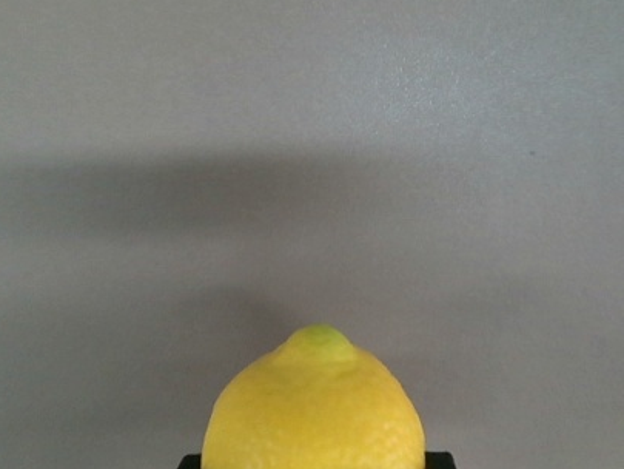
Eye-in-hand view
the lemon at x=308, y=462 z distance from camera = 13.1 cm
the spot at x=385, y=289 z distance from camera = 23.5 cm
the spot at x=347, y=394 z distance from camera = 14.2 cm
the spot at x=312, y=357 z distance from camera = 15.2 cm
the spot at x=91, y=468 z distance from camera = 25.5 cm
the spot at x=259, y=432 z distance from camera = 13.7 cm
